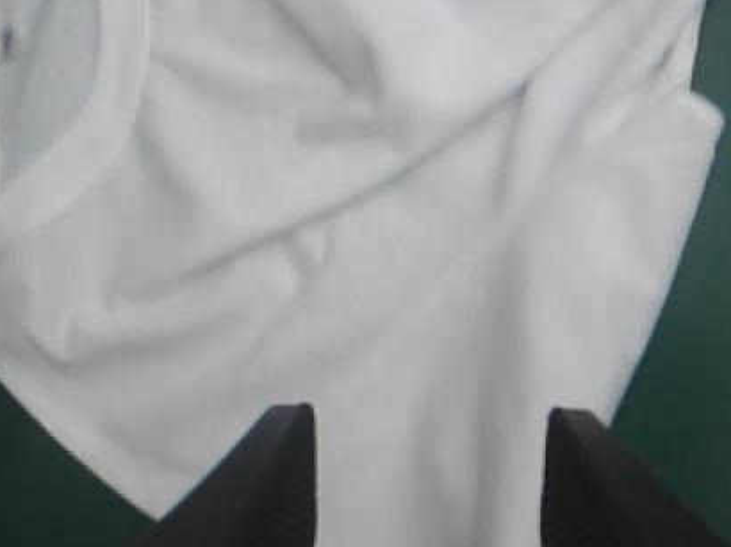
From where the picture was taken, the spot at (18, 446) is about 37.2 cm away.
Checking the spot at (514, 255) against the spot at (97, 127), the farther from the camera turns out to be the spot at (97, 127).
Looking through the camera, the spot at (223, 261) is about 34.2 cm away.
